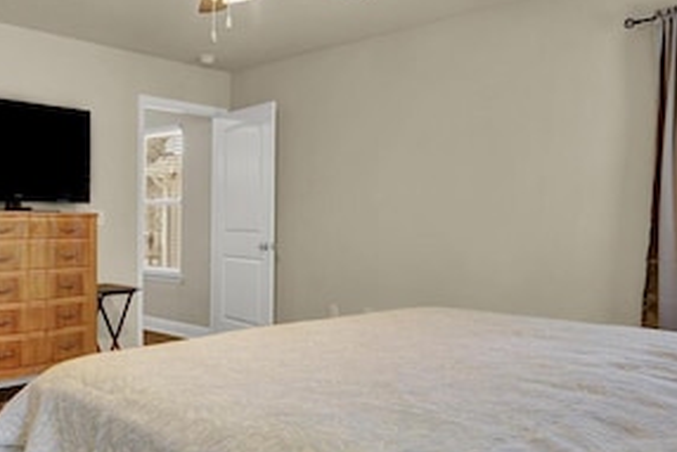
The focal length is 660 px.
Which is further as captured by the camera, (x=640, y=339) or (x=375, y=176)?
(x=375, y=176)

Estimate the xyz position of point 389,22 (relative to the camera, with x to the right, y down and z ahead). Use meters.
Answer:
(0.31, -1.36, 4.53)

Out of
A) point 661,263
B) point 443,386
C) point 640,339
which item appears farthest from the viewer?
point 661,263

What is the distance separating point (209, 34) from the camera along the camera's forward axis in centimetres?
460

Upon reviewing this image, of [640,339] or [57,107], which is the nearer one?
[640,339]

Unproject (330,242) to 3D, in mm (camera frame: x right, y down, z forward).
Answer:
(-96, 128, 5169)

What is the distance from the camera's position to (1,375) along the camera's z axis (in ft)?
12.2

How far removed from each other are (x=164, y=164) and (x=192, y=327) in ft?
5.81

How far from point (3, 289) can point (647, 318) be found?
3.55 m

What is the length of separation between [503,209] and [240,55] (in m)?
2.42

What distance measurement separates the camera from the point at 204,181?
21.0 ft

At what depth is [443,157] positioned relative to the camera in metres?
4.52

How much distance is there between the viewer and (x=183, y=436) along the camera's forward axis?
1.28m

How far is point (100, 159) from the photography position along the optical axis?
4801 millimetres

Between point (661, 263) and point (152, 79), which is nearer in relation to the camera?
point (661, 263)

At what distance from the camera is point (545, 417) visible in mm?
1435

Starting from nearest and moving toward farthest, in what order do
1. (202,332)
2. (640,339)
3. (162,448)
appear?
1. (162,448)
2. (640,339)
3. (202,332)

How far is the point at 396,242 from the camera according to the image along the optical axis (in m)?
4.77

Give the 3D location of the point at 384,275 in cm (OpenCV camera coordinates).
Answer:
(30, 35, 484)

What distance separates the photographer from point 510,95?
167 inches

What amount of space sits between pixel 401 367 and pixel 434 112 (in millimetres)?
2964

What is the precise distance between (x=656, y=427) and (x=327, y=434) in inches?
26.3

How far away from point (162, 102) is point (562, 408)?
4.41m
